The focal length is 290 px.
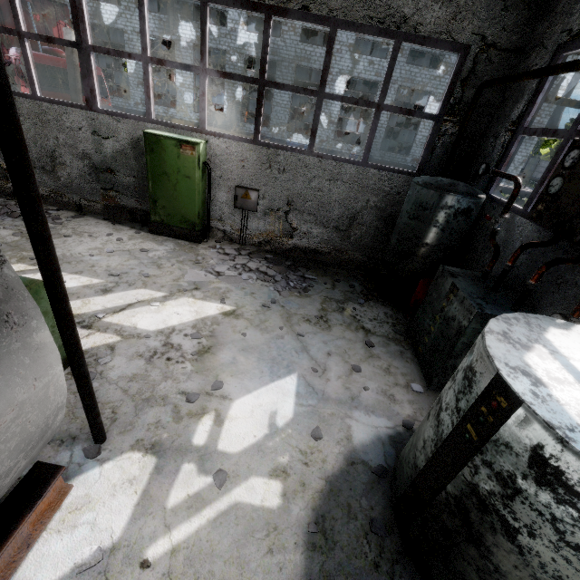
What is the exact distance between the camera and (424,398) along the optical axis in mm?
4566

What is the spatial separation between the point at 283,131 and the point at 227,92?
5.93 metres

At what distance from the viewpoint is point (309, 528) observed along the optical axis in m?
2.86

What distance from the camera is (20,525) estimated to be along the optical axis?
2.26m

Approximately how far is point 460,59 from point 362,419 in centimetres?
706

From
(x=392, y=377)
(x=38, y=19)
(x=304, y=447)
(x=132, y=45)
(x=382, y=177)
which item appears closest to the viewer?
(x=304, y=447)

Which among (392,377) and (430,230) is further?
(430,230)

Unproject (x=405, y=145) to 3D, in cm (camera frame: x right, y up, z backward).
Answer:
(1277, 1598, -3206)

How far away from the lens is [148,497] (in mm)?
2867

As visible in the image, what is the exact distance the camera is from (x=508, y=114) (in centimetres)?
569

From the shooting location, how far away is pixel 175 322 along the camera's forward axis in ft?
16.6

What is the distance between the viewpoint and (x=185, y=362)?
4.35m

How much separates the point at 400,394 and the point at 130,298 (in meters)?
4.99

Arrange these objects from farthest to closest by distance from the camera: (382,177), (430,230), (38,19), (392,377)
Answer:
(38,19) → (382,177) → (430,230) → (392,377)

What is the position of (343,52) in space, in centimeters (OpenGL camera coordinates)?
(442, 1983, -2417)

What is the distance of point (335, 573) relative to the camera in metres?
2.62

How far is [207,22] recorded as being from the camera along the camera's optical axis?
19.4 feet

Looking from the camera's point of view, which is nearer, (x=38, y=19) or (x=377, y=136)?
(x=38, y=19)

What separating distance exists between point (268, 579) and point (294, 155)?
23.8 feet

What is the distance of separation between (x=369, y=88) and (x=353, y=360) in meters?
45.5

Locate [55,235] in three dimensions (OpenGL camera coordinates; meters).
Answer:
(-5.58, 1.31, -6.91)

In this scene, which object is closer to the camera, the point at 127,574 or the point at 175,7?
the point at 127,574

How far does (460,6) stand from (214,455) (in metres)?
8.46
